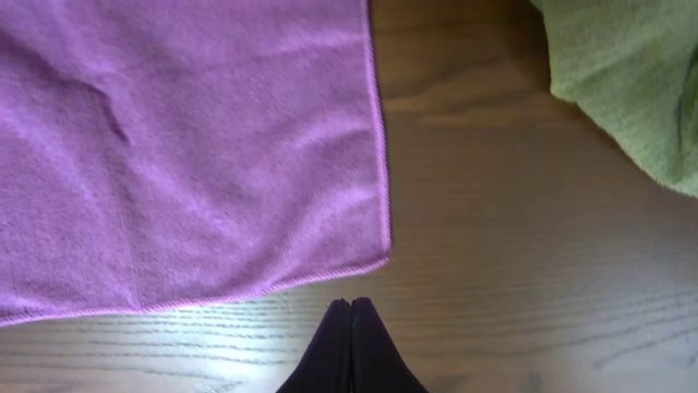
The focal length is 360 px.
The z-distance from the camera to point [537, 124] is 23 centimeters.
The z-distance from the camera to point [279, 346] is 24 centimeters.
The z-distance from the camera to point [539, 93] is 22 centimeters.
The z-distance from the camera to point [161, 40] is 19 centimeters.
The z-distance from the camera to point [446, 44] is 21 centimeters.
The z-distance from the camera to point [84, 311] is 22 centimeters.
